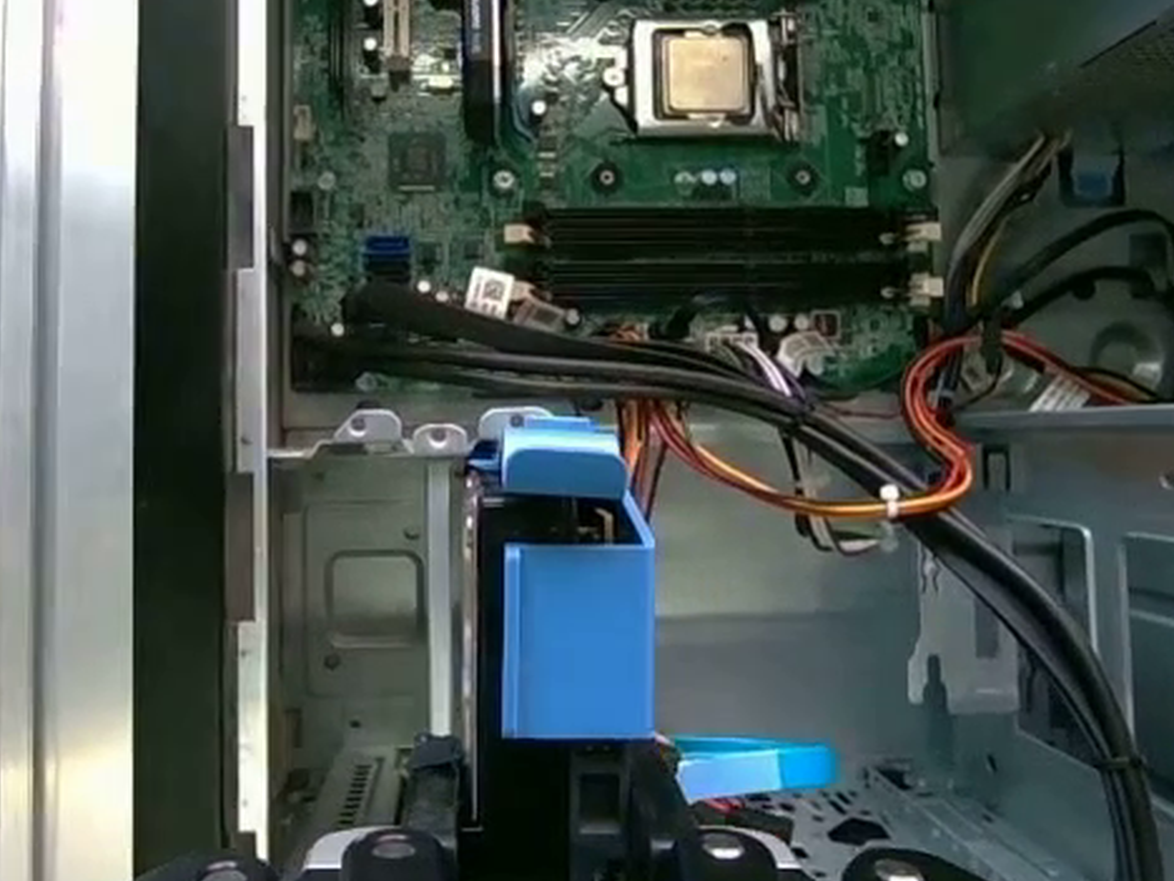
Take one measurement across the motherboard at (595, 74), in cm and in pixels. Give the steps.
Physical size ≈ 24.4 cm
Edge pixels: (293, 73), (925, 77)
Size in the image = sqrt((925 - 293)^2 + (77 - 73)^2) = 632 px
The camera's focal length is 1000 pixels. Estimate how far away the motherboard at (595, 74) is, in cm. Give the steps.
Depth = focal length * physical size / size in the image = 1000 * 24.4 / 632 = 38.6 cm
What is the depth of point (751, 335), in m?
0.35
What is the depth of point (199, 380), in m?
0.21
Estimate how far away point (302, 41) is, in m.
0.38
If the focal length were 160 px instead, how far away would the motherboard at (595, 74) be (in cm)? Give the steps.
Depth = focal length * physical size / size in the image = 160 * 24.4 / 632 = 6.2 cm
